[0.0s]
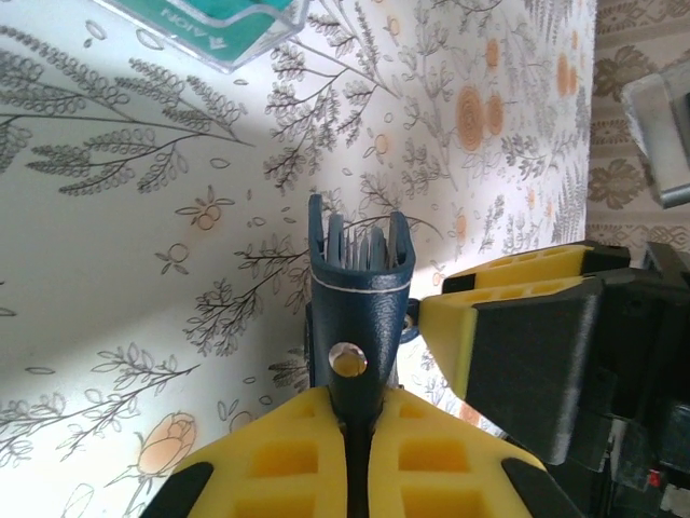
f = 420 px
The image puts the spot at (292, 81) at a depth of 150 millimeters.
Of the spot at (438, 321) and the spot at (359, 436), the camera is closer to the spot at (359, 436).
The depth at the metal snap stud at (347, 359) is 76 millimeters.
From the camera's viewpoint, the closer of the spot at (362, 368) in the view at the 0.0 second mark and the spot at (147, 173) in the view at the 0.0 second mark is the spot at (362, 368) in the view at the 0.0 second mark.
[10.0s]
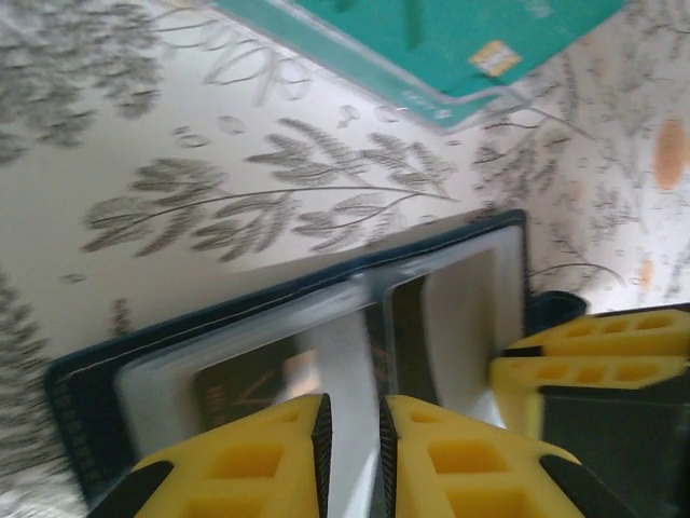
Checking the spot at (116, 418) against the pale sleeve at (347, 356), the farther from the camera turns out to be the pale sleeve at (347, 356).
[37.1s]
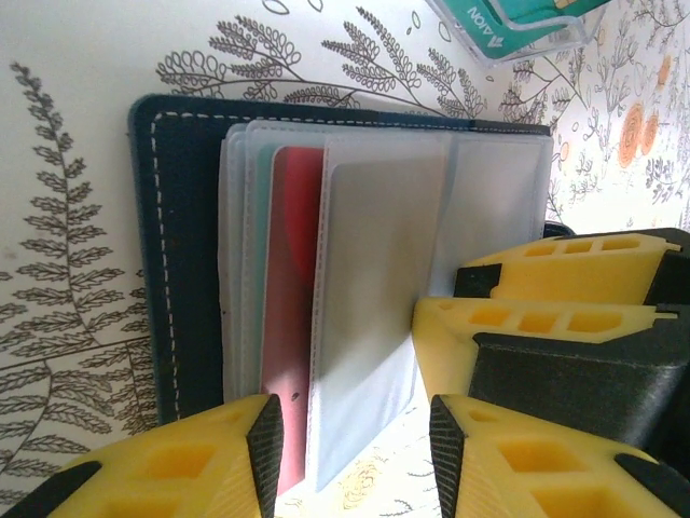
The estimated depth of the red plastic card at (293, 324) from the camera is 94 millimeters.
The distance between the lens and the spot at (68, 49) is 65 millimeters.
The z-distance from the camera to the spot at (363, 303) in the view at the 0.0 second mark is 73 millimeters.
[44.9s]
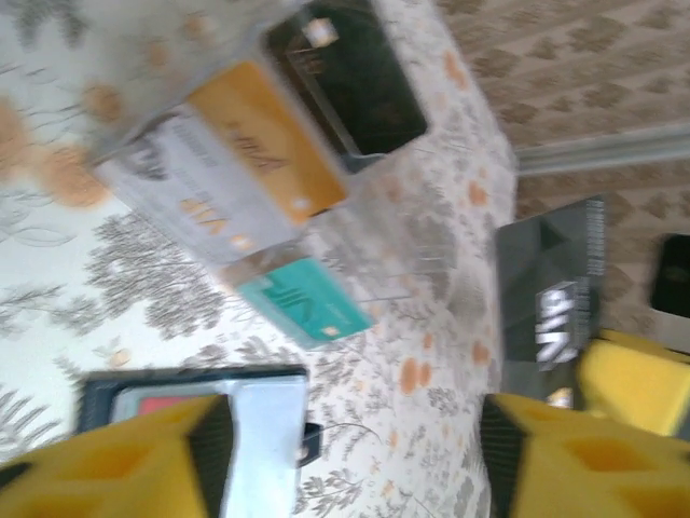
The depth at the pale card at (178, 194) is 213 millimeters.
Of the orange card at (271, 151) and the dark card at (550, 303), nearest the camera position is the dark card.
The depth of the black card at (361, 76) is 214 millimeters.
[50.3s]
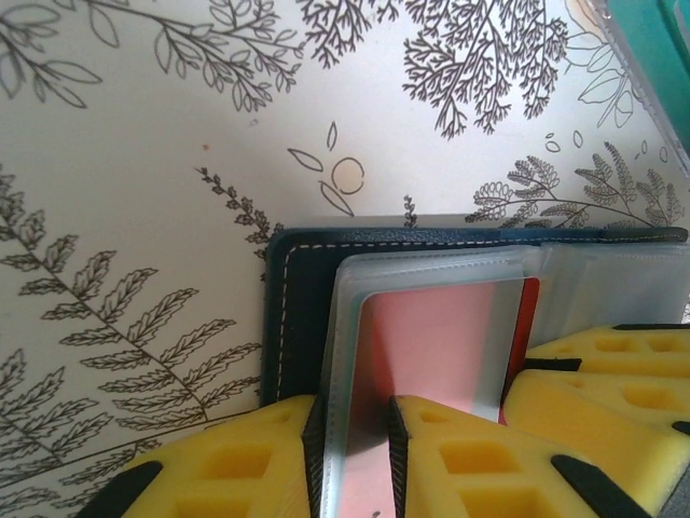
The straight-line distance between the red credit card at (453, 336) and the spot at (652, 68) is 93 millimeters.
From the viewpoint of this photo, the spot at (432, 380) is 100 millimeters away.
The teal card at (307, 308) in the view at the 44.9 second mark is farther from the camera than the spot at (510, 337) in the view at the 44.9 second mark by 136 millimeters.
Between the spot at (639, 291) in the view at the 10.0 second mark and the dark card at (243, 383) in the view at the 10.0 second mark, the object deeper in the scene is the spot at (639, 291) in the view at the 10.0 second mark.
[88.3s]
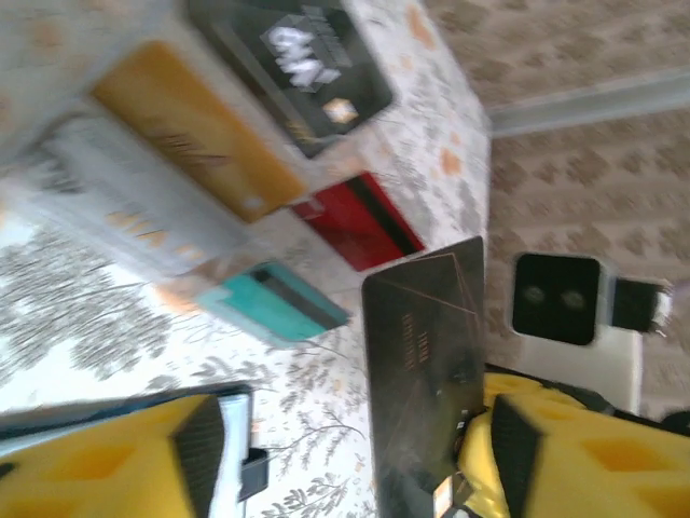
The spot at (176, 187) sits 172 millimeters from the camera.
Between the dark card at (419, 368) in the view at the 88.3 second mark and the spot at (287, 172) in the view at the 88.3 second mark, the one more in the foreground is the dark card at (419, 368) in the view at the 88.3 second mark.
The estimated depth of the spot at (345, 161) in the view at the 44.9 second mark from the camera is 244 millimeters.
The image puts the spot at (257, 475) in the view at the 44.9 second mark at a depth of 265 millimeters.
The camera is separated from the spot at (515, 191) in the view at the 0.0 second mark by 333 millimeters.
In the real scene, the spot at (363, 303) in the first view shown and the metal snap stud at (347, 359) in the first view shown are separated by 11 millimeters, point to point.
